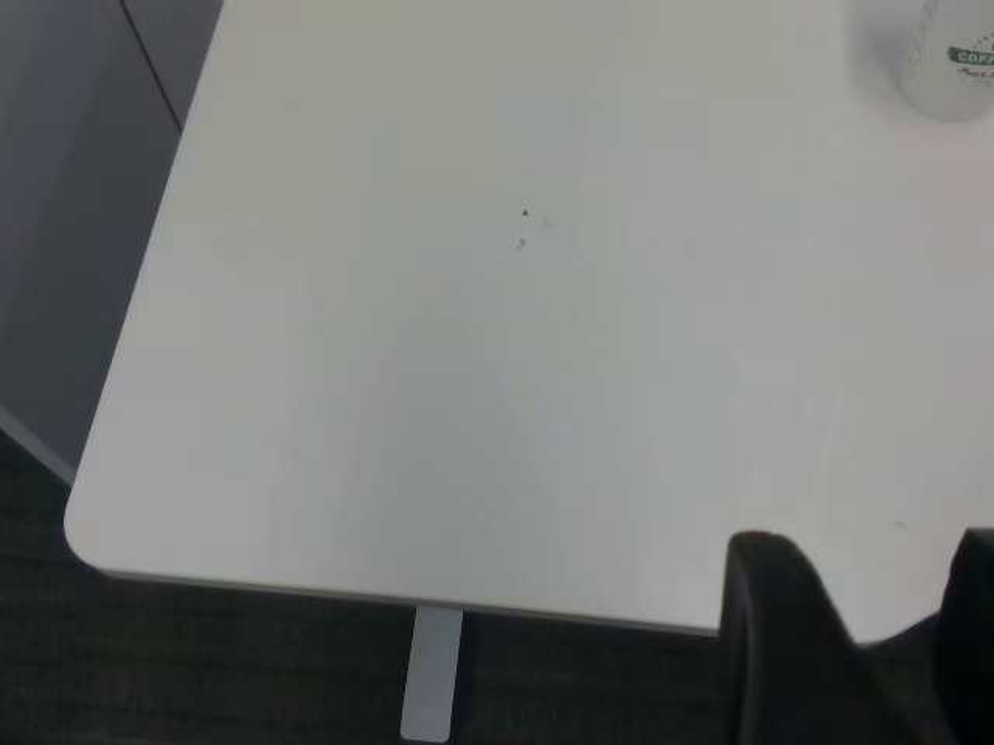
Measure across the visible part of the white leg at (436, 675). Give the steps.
Real size ≈ 6.5 cm
Edge pixels: (406, 672), (454, 677)
Size in the image = √((454 − 406)² + (677 − 672)²) = 48 px
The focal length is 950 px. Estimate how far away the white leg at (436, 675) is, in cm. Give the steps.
Depth = focal length × real size / size in the image = 950 × 6.5 / 48 = 128.6 cm
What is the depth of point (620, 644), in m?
1.317
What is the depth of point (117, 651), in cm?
133.4
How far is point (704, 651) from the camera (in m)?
1.312
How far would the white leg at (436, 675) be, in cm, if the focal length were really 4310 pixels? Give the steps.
Depth = focal length × real size / size in the image = 4310 × 6.5 / 48 = 583.6 cm
